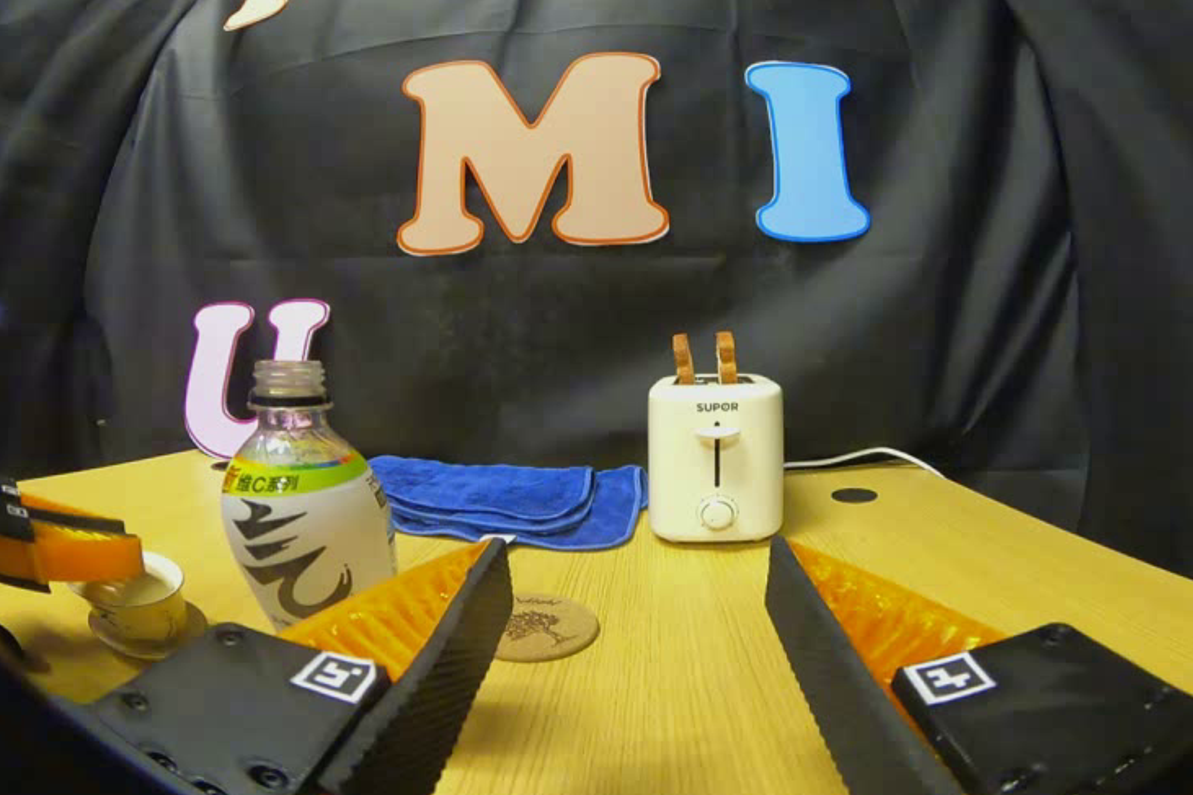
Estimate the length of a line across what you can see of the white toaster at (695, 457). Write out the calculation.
Actual size ≈ 12.6 cm
Opposite edges: (648, 457), (782, 457)
Apparent size = 782 - 648 = 134 px
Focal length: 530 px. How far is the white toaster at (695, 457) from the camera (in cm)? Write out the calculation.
Distance from the camera = focal length * actual size / apparent size = 530 * 12.6 / 134 = 49.8 cm
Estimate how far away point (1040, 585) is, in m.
0.282
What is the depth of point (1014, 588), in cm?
29.1
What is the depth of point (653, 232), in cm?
70.8
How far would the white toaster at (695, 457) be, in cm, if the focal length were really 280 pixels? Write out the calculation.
Distance from the camera = focal length * actual size / apparent size = 280 * 12.6 / 134 = 26.3 cm
